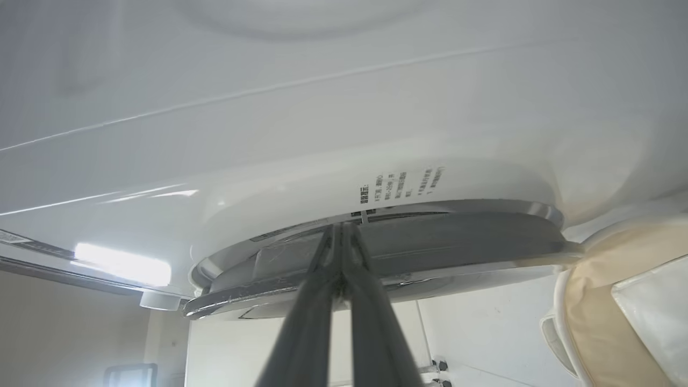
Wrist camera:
Looking at point (x=151, y=85) and point (x=613, y=290), what sits nearer the lens is point (x=151, y=85).
The camera sees point (x=284, y=47) at a depth of 165 mm.
Comparing point (x=381, y=139) and point (x=284, y=68), the more distant object is point (x=284, y=68).
